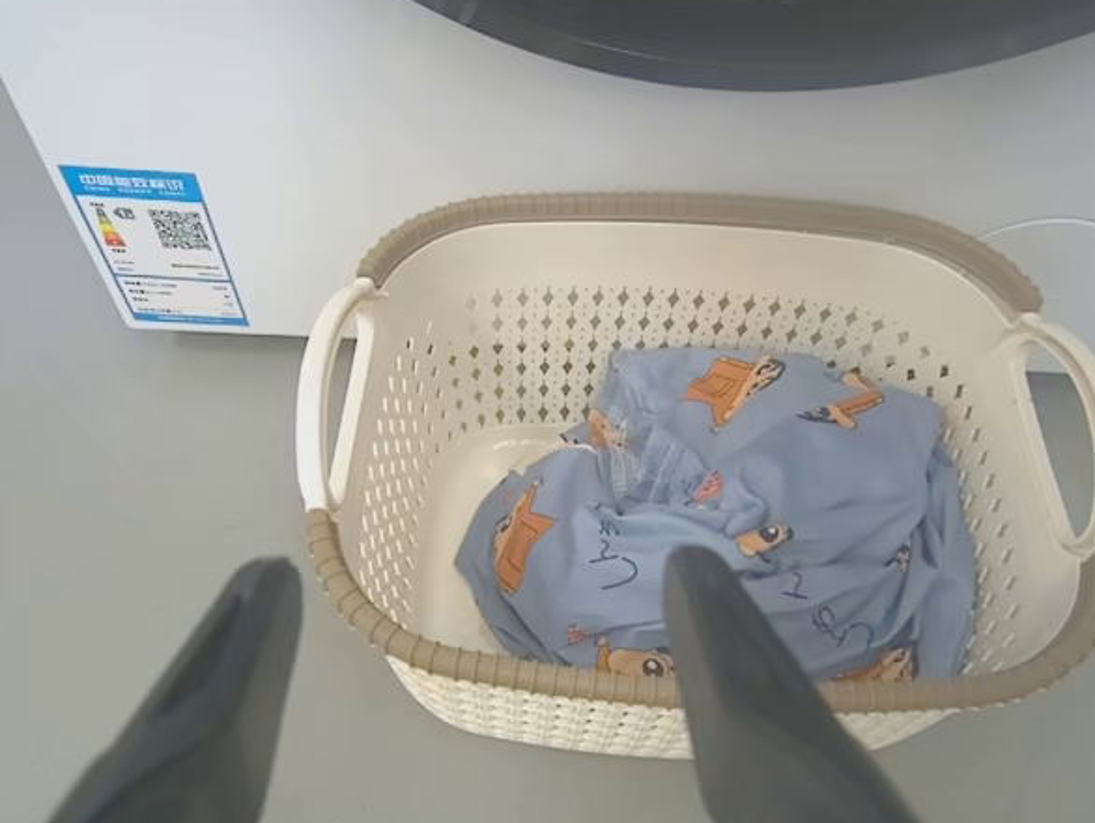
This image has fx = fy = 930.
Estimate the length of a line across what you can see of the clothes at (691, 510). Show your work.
Actual size ~ 20.2 cm
Edge pixels: (483, 499), (969, 525)
Apparent size = sqrt((969 - 483)**2 + (525 - 499)**2) = 487 px
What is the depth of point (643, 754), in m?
0.361
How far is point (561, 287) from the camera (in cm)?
42.6
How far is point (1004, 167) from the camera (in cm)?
37.8
